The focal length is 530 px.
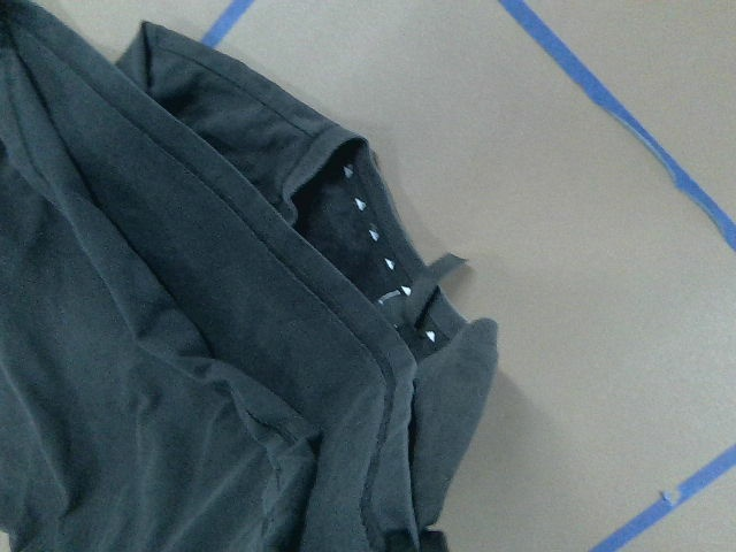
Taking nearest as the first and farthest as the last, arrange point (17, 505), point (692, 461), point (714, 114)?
point (714, 114)
point (692, 461)
point (17, 505)

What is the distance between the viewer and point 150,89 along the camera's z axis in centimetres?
31.9

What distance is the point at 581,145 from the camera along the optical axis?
0.305 meters

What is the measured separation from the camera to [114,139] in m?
0.315

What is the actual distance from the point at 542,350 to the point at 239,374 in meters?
0.183

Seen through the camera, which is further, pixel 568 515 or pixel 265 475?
pixel 568 515

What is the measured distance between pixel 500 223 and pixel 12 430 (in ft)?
1.142

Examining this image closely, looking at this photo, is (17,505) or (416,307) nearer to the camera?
(416,307)

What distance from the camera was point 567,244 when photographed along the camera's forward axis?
314 millimetres

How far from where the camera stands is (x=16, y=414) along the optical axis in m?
0.353

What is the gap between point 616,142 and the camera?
30.2 centimetres

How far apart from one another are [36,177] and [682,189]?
378 mm

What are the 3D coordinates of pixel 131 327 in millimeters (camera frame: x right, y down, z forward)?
(-139, 31, 312)

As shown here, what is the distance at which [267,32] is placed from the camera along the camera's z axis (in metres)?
0.325

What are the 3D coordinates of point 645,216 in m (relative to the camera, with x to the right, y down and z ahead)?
(0.158, -0.033, 0.305)

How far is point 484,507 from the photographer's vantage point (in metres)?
0.341

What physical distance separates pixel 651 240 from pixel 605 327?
5.6cm

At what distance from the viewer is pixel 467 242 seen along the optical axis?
12.69 inches

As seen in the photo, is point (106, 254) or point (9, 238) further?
point (9, 238)

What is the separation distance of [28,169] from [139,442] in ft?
0.593

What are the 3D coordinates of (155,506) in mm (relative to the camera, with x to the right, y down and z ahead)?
(-133, 145, 331)

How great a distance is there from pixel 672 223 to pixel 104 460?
38.1cm

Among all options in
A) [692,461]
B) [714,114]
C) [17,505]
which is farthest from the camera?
[17,505]
